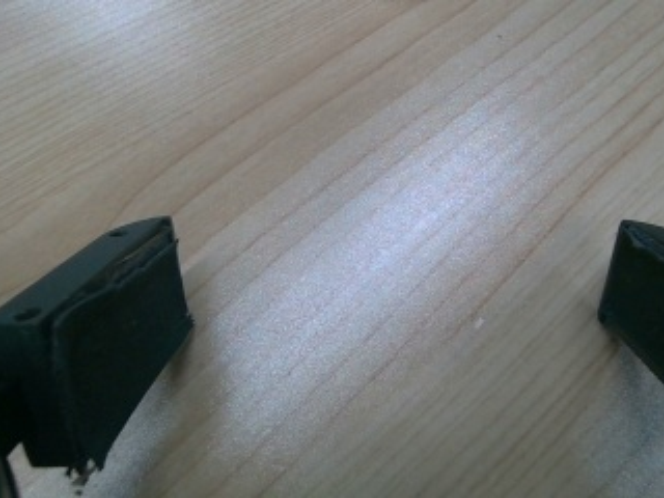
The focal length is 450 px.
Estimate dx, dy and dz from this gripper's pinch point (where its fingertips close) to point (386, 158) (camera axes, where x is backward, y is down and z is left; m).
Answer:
(-0.003, -0.030, 0.004)

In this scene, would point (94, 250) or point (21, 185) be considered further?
point (21, 185)

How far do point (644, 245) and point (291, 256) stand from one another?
71 mm

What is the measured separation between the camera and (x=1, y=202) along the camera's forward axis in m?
0.114

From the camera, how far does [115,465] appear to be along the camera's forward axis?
9.2 centimetres

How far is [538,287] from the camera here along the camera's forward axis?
102mm

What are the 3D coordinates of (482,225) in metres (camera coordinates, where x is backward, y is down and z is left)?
(-0.108, -0.006, -0.037)

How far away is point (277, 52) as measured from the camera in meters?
0.129

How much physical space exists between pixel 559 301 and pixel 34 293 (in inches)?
3.95

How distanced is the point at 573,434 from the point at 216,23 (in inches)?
5.55

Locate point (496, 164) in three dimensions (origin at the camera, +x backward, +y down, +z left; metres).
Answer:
(-0.114, -0.022, -0.043)

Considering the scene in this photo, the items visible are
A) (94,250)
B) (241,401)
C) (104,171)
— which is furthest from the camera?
(104,171)

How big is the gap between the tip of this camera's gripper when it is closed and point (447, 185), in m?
0.025

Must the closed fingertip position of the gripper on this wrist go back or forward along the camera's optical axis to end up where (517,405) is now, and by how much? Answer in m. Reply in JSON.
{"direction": "back", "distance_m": 0.019}

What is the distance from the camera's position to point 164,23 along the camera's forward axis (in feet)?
0.438

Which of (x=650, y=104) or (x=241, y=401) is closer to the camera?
(x=241, y=401)

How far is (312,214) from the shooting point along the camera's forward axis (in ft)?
0.361

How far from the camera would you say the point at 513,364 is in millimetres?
96

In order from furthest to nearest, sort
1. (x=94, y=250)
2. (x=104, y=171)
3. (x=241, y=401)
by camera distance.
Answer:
(x=104, y=171)
(x=241, y=401)
(x=94, y=250)

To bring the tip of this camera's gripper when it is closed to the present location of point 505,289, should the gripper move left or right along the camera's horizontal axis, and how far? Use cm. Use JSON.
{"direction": "right", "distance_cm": 2.2}

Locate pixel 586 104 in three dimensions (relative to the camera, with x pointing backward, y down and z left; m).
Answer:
(-0.119, -0.040, -0.071)

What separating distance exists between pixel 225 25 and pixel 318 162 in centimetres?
5.4

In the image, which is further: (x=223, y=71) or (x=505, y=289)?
(x=223, y=71)

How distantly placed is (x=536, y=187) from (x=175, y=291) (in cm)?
8.8

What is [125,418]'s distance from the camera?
72 mm

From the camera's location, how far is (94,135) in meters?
0.120

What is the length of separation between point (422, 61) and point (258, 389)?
9.7cm
